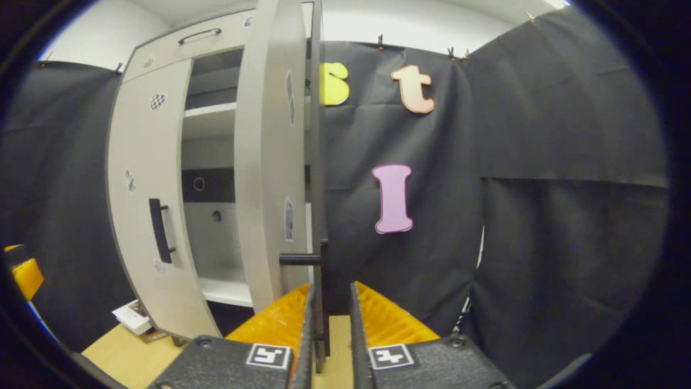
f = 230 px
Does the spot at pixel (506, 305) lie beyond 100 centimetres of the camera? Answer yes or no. No.
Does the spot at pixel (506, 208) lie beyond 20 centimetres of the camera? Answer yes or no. Yes.
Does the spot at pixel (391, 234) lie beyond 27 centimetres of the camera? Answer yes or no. Yes.
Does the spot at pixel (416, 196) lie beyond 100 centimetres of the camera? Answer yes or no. No.
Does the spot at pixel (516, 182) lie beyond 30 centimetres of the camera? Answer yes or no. Yes.
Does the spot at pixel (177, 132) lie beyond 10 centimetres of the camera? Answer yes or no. Yes.
